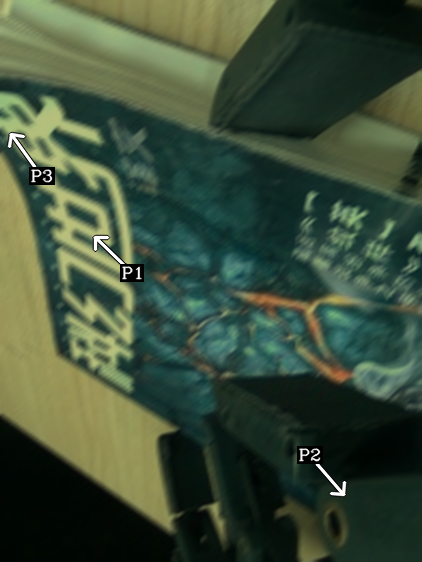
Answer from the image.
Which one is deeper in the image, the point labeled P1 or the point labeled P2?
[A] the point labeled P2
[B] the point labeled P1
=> [B]
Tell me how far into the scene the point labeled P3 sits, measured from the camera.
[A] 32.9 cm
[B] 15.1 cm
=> [B]
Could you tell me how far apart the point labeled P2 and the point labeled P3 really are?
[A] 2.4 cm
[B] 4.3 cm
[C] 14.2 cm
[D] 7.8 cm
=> [C]
